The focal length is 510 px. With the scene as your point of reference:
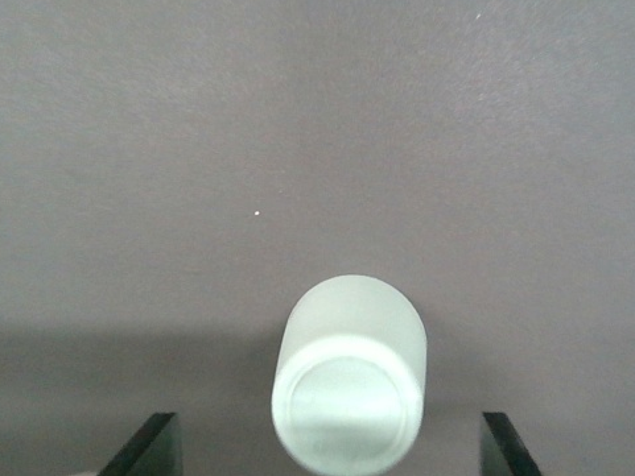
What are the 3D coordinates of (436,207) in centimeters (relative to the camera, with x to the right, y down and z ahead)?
(6.1, -1.6, 25.9)

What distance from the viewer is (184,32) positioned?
26.7cm

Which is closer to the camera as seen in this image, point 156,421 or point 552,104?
point 156,421

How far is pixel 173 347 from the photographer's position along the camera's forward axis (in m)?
0.279

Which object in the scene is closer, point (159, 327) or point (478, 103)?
point (478, 103)

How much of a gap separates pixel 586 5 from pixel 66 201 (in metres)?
0.284

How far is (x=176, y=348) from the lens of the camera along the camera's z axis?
0.913 ft

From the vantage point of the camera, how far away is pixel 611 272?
9.92 inches

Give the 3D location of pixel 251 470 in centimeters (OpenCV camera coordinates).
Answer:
(-3.6, 12.7, 27.9)

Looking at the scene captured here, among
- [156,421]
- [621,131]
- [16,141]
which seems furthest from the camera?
[16,141]

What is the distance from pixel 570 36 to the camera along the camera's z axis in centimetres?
24.7

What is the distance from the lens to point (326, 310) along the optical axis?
22.0 centimetres

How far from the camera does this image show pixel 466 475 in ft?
0.876

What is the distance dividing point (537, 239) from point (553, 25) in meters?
0.107

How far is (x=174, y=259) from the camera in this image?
275 millimetres

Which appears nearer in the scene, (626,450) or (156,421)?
(156,421)

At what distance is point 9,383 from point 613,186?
33.9cm

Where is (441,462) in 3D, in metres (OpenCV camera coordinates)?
(0.067, 0.121, 0.268)

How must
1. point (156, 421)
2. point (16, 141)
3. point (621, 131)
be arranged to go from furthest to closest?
point (16, 141), point (621, 131), point (156, 421)

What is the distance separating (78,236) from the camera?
280 mm

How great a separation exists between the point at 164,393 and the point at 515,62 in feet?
0.829

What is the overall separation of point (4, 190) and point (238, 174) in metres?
0.126

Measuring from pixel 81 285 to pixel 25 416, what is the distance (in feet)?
0.267
